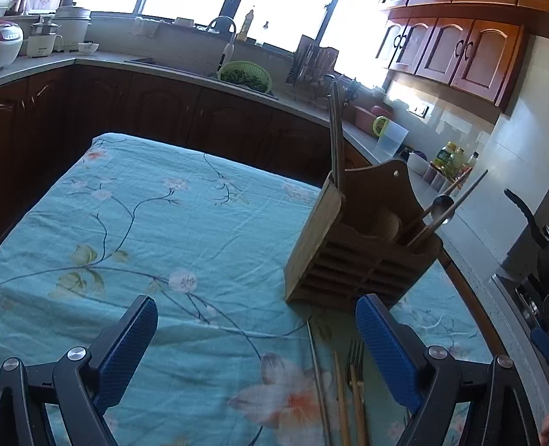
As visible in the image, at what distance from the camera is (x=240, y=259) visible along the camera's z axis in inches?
12.83

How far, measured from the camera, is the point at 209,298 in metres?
0.260

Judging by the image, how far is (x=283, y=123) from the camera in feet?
4.053

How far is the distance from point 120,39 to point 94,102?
66.4cm

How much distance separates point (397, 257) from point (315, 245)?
0.092 metres

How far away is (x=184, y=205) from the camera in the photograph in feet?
1.205

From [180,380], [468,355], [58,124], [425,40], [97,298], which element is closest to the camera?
[180,380]

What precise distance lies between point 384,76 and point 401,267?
2.051 metres

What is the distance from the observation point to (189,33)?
131.5 cm

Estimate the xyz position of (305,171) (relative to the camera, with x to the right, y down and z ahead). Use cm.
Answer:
(16.4, -27.5, 140.4)

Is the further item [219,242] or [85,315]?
[219,242]

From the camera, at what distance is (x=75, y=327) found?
0.168 m

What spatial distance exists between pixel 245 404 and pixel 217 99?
1.211 m

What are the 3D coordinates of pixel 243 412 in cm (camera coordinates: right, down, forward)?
(-2.3, 15.4, 17.8)

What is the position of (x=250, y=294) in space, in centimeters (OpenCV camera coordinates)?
(-2.6, 7.9, 28.8)

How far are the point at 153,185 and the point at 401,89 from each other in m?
1.972

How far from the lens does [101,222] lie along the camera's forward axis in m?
0.275

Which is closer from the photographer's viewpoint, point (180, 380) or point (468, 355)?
point (180, 380)

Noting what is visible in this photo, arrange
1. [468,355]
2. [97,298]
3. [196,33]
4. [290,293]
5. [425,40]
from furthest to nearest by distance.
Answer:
1. [196,33]
2. [425,40]
3. [468,355]
4. [290,293]
5. [97,298]

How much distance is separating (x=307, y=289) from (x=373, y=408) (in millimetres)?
155

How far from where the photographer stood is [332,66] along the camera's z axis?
4.700ft

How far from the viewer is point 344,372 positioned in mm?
243

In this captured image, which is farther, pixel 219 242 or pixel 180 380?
pixel 219 242
